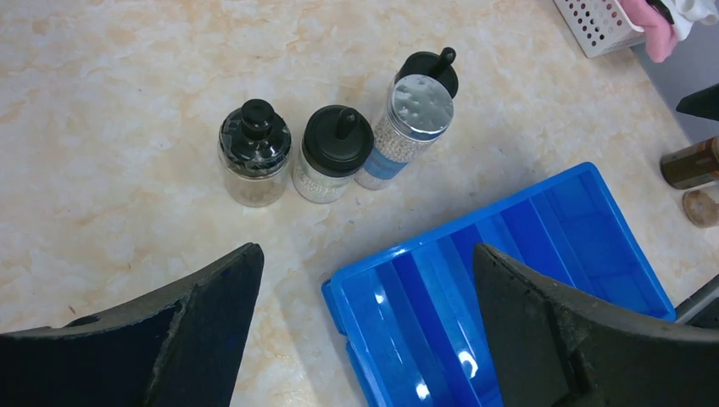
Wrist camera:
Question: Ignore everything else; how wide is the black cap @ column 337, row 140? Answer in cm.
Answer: 6 cm

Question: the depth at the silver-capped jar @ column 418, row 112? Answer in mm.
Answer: 304 mm

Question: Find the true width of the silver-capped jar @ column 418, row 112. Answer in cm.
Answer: 5 cm

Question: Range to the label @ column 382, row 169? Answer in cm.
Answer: 37 cm

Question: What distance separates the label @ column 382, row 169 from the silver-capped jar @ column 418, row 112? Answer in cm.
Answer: 9 cm

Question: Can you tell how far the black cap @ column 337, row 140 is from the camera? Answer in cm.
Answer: 32 cm

